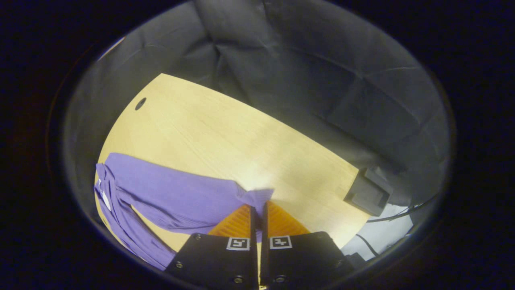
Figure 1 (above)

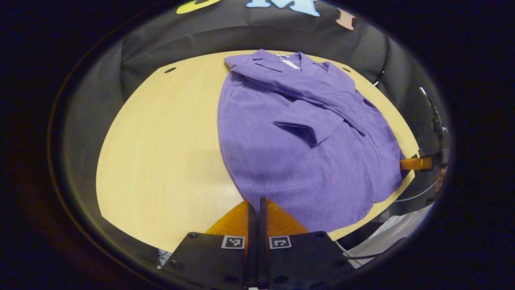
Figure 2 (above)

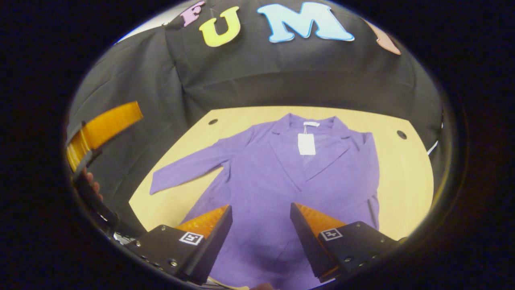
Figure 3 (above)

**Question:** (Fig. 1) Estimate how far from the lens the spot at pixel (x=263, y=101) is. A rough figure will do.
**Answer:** 567 millimetres

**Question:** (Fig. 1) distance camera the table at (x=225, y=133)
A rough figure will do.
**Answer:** 178 millimetres

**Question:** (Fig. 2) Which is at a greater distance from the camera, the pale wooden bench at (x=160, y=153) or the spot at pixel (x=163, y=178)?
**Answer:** the pale wooden bench at (x=160, y=153)

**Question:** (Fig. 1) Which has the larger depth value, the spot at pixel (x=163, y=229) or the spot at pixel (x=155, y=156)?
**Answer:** the spot at pixel (x=155, y=156)

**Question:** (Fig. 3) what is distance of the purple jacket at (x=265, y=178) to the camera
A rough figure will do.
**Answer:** 275 millimetres

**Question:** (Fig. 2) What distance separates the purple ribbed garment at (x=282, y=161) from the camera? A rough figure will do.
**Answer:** 165 millimetres

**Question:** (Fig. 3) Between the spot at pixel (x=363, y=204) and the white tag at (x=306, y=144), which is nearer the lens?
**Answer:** the spot at pixel (x=363, y=204)

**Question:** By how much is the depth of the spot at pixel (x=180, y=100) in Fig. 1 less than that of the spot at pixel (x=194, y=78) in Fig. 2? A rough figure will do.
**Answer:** 82 millimetres

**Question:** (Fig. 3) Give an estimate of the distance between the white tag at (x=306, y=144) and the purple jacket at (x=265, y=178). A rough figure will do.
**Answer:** 142 millimetres

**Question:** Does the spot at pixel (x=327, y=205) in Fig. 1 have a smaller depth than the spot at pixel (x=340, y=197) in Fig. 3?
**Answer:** yes

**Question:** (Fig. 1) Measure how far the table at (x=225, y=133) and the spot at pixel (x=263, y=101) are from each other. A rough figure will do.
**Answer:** 474 millimetres

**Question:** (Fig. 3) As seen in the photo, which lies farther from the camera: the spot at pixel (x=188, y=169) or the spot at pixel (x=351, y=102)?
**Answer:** the spot at pixel (x=351, y=102)

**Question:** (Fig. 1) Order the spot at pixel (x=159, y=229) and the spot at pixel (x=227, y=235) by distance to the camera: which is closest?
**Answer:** the spot at pixel (x=227, y=235)

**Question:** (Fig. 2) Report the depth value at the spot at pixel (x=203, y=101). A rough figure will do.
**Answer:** 236 millimetres

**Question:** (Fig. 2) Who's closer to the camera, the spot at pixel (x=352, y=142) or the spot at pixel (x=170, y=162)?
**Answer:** the spot at pixel (x=170, y=162)

